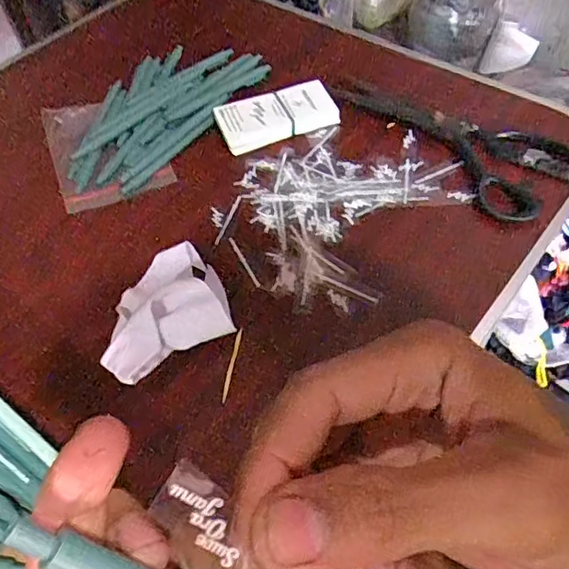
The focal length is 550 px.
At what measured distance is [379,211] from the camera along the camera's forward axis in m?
0.47

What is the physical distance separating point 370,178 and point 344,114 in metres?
0.08

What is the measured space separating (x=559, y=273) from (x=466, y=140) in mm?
631

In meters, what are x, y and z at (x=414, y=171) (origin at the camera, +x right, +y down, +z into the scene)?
(0.115, -0.101, 0.488)

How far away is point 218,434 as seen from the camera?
0.37 metres

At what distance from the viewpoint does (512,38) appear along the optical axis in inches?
47.85

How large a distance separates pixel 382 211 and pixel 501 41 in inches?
38.67

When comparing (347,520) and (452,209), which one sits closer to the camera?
(347,520)

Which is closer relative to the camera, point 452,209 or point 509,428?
point 509,428

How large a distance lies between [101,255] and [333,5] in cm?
114.0

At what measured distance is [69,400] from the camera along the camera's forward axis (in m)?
0.37

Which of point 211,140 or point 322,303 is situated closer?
point 322,303

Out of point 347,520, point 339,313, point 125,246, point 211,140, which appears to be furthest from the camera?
point 211,140

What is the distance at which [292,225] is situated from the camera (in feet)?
1.50

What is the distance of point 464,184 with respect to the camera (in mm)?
469

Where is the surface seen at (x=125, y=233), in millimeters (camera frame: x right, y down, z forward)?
(-132, -43, 455)

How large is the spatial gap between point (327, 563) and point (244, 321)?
278 millimetres

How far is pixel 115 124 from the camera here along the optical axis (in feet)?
1.73

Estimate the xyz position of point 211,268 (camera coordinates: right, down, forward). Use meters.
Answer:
(-0.058, -0.013, 0.436)

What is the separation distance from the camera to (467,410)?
157 millimetres

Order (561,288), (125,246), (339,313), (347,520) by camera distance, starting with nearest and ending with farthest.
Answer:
(347,520) < (339,313) < (125,246) < (561,288)

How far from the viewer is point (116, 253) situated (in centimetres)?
45.0

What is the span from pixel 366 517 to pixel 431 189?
14.98 inches
